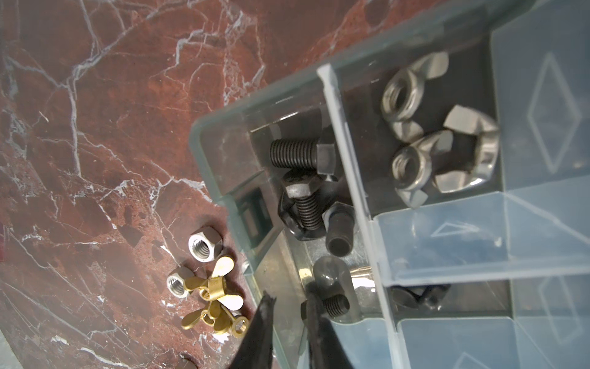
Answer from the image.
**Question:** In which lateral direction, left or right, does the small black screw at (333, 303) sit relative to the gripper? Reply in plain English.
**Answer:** The small black screw at (333, 303) is positioned to the gripper's right.

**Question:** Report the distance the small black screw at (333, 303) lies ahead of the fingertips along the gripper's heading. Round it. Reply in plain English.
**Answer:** Measured along the approach axis, the fingertips are short of the small black screw at (333, 303) by 0.03 m.

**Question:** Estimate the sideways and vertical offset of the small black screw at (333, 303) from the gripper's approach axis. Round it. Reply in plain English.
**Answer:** In the gripper's frame, pointing the fingers straight at the small black screw at (333, 303) calls for a shift of 0.03 m to the right and 0.05 m down.

